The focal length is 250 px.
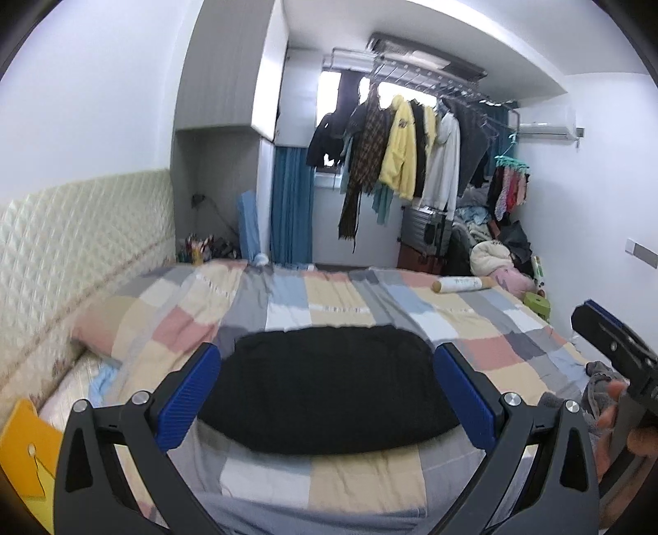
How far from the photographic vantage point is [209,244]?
145.3cm

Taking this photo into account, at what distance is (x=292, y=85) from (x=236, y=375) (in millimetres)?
2310

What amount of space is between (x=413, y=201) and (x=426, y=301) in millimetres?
732

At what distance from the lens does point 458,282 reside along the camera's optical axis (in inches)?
44.41

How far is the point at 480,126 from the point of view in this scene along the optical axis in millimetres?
1387

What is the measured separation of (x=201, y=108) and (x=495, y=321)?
5.660 ft

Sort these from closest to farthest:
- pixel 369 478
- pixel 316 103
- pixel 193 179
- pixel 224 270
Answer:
pixel 369 478
pixel 224 270
pixel 193 179
pixel 316 103

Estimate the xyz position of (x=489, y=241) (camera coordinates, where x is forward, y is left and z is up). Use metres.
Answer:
(1.881, -1.427, 0.257)

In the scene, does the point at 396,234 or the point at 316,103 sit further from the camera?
the point at 396,234

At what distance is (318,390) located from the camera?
0.41m

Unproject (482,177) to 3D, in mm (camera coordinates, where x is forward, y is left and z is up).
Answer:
(1928, -1464, 878)

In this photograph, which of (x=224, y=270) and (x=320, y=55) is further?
(x=320, y=55)

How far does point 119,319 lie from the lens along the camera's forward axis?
1.839 feet

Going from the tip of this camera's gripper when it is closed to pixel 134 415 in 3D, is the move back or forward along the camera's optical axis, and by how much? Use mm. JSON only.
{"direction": "back", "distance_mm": 79}

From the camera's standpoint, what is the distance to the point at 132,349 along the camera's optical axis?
0.51 metres

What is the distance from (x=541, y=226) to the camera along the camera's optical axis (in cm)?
156.9

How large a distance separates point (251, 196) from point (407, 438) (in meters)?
1.39

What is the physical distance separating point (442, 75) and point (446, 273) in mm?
1716

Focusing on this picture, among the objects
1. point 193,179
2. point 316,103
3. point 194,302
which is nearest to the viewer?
point 194,302

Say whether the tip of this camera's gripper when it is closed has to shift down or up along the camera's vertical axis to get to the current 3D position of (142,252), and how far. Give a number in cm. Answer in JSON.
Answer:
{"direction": "up", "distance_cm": 11.6}

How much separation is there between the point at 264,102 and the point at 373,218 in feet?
5.31

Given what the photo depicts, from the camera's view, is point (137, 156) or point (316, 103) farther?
point (316, 103)

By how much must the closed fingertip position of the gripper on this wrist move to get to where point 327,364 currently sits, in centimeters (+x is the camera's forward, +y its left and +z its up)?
(32.6, -0.3, -14.1)

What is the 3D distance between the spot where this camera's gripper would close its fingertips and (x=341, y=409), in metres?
0.33

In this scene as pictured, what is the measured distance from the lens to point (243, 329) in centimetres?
76.0

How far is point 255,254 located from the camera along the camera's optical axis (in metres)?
1.53

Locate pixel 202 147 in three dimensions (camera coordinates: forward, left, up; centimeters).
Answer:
(137.1, 80.7, 80.5)
